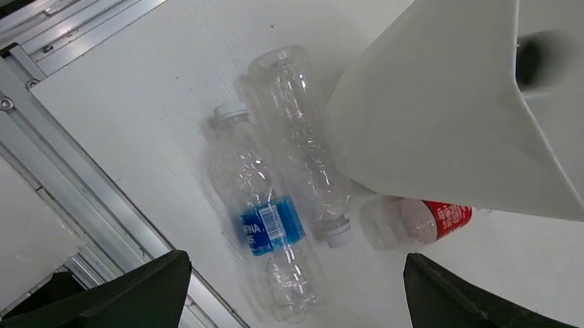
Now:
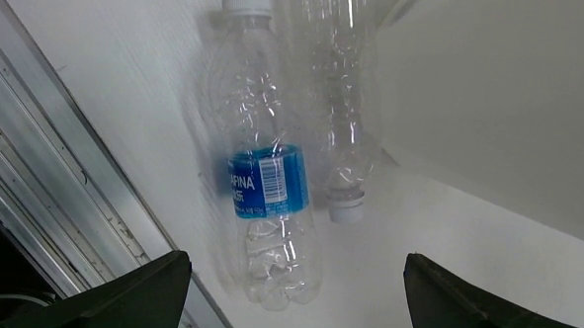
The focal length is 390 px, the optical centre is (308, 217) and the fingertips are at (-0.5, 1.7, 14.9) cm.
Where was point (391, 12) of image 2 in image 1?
[334, 90]
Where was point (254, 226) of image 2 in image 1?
[271, 264]
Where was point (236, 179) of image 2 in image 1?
[247, 228]
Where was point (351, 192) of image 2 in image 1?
[338, 221]
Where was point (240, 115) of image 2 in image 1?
[240, 181]
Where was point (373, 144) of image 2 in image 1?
[344, 181]
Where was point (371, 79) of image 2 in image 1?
[328, 137]
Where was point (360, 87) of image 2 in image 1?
[321, 144]
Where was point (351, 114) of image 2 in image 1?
[320, 164]
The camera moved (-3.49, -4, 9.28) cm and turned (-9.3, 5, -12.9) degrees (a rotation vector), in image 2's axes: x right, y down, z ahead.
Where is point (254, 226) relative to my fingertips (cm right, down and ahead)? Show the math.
Match in image 1: (271, 264)
Lens distortion: small
Corrected for the turn = (271, 264) rotated by (9.3, -5, 12.9) degrees = (234, 188)
Disparity in y = 188 − 226 = -38 px
Pixels from centre = 188 − 217 = -29 px
Depth = (focal length × move down − pixels from centre × move ahead) ÷ disparity = (390 × (-4) − (-29) × 9.28) ÷ (-38) = (-1560 − (-269.12)) ÷ (-38) = -1290.88 ÷ (-38) = 34.0 cm
Right of the camera = (x − centre x) × depth ÷ focal length = (254 − 308) × 34.0 ÷ 390 = -4.7 cm
Down from the camera = (y − centre y) × depth ÷ focal length = (226 − 217) × 34.0 ÷ 390 = 0.8 cm
Offset = (right, down, depth) − fingertips = (-4.7, 0.8, 34.0) − (-0.5, 1.7, 14.9) = (-4.2, -0.9, 19.1) cm
Between the fingers? no
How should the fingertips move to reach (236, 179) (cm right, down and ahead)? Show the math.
Match in image 1: (247, 228)
Lens distortion: small
Corrected for the turn = (247, 228) rotated by (9.3, -5, 12.9) degrees = (217, 146)
Disparity in y = 146 − 179 = -33 px
Pixels from centre = 146 − 217 = -71 px
Depth = (focal length × move down − pixels from centre × move ahead) ÷ disparity = (390 × (-4) − (-71) × 9.28) ÷ (-33) = (-1560 − (-658.88)) ÷ (-33) = -901.12 ÷ (-33) = 27.3 cm
Right of the camera = (x − centre x) × depth ÷ focal length = (236 − 308) × 27.3 ÷ 390 = -5.0 cm
Down from the camera = (y − centre y) × depth ÷ focal length = (179 − 217) × 27.3 ÷ 390 = -2.7 cm
Offset = (right, down, depth) − fingertips = (-5.0, -2.7, 27.3) − (-0.5, 1.7, 14.9) = (-4.5, -4.4, 12.4) cm
Between the fingers? no
